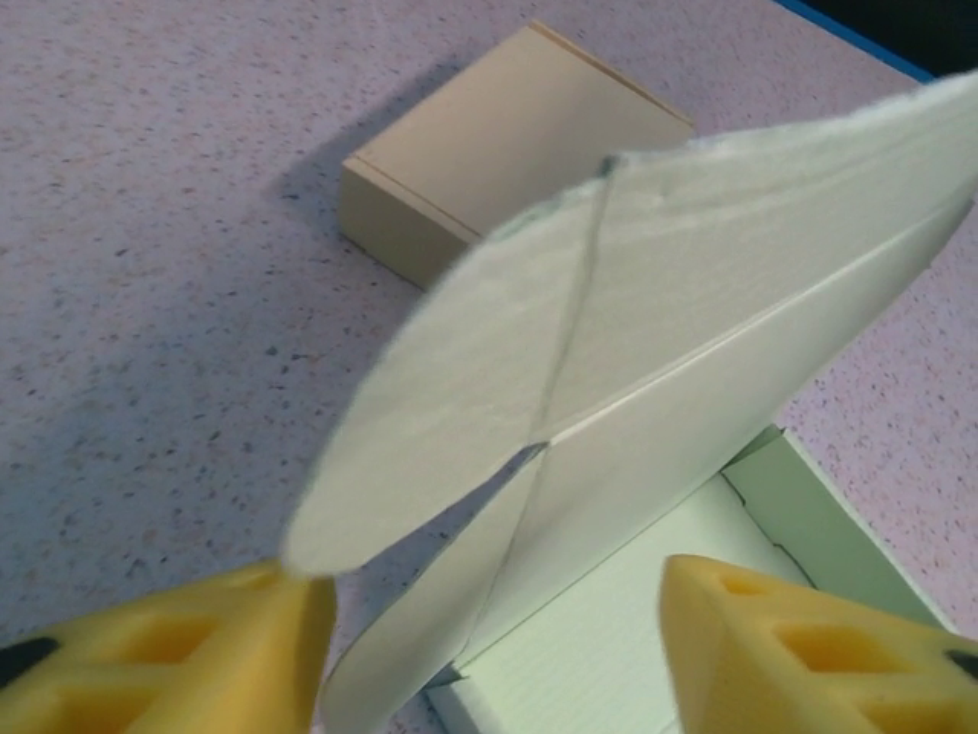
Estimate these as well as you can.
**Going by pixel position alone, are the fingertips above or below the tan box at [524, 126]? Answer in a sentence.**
In the picture, the fingertips are below the tan box at [524, 126].

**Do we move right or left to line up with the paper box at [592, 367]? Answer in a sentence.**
Measured against the claw, the paper box at [592, 367] lies right.

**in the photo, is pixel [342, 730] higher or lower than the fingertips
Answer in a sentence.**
In the photo, pixel [342, 730] appears lower than the fingertips.

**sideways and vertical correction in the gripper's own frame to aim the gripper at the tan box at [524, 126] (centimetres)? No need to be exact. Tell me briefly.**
Shift 1cm right and 5cm up.

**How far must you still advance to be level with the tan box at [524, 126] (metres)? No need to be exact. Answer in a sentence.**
In the pointing direction, the distance still to close between the jaws and the tan box at [524, 126] is 0.21m.

